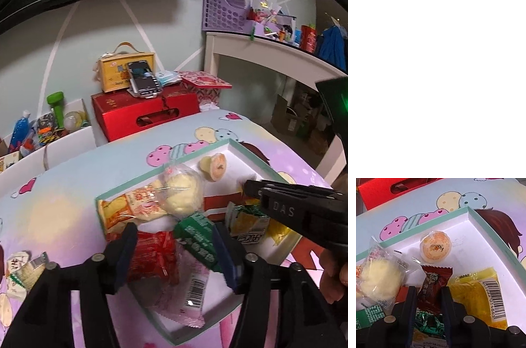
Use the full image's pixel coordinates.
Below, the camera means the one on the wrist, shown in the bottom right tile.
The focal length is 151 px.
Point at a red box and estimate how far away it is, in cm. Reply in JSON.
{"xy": [409, 184], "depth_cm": 41.9}
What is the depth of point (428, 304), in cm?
11.6
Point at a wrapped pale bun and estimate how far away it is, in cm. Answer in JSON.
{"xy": [379, 282], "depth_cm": 17.5}
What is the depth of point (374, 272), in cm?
17.9
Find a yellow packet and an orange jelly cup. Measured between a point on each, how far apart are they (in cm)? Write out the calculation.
Yellow packet: pixel (480, 299), depth ~ 13.7 cm
Orange jelly cup: pixel (436, 246), depth ~ 21.0 cm
Offset in the image plane ~ 6.7 cm
Depth offset = 21.0 - 13.7 = 7.3 cm
Distance = sqrt(offset in the image plane**2 + depth offset**2) = sqrt(6.7**2 + 7.3**2) = 9.9 cm
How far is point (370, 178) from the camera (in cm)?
40.0
